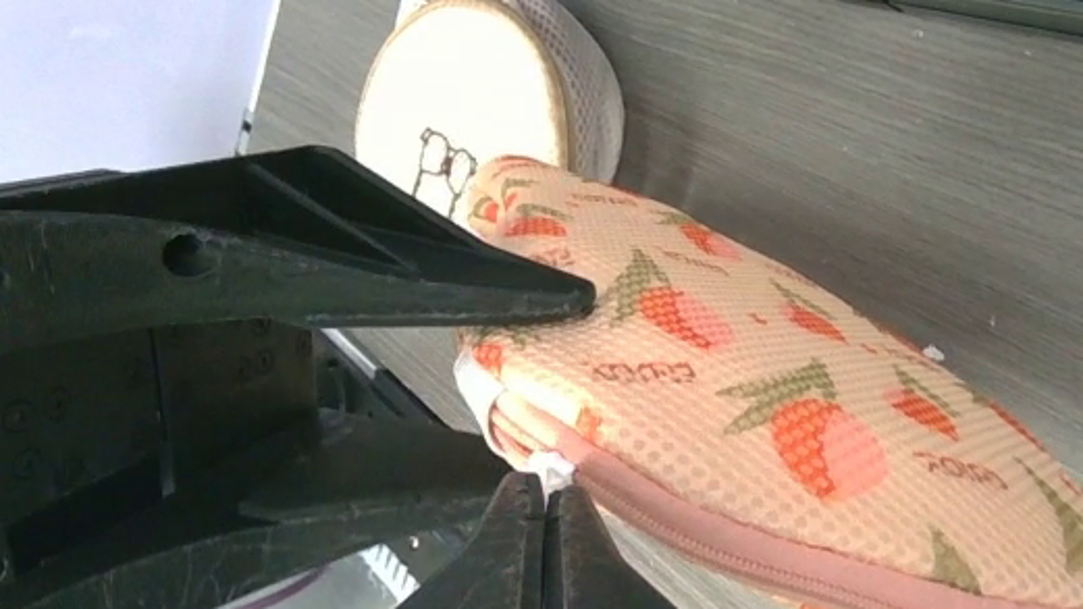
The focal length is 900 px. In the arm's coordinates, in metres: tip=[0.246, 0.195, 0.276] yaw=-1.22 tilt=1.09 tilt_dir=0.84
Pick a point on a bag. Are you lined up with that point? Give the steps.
Bag: pixel (749, 420)
Where the gripper would land if lowered vertically: (1021, 445)
Error right in the picture ≈ 0.013 m (as if seen from straight overhead; perspective puts the point's pixel left of the landing spot)
Error up in the picture ≈ 0.011 m
Picture right, in the arm's axes = (cos(yaw), sin(yaw)) = (cos(-1.22), sin(-1.22)) = (0.344, -0.939)
Picture up, in the arm's axes = (-sin(yaw), cos(yaw)) = (0.939, 0.344)
Move = error right · picture right + error up · picture up = 0.013 · (0.344, -0.939) + 0.011 · (0.939, 0.344) = (0.015, -0.008) m
Goal = tip + move = (0.246, 0.195) + (0.015, -0.008) = (0.261, 0.187) m
Distance to move = √(0.015² + (-0.008)²) = 0.017 m
Lined up (within 0.02 m)? 0.017 < 0.02, so yes
